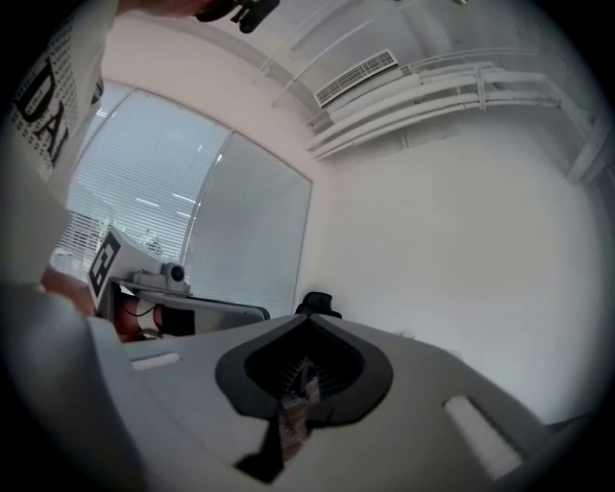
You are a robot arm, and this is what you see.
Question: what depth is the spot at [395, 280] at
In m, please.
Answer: 1.16 m

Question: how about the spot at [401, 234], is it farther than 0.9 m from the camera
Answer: Yes

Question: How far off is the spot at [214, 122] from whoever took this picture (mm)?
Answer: 1001 mm

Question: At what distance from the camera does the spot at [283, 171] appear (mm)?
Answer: 1534 mm

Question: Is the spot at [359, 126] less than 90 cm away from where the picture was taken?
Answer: No

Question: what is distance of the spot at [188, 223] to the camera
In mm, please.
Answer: 936 mm

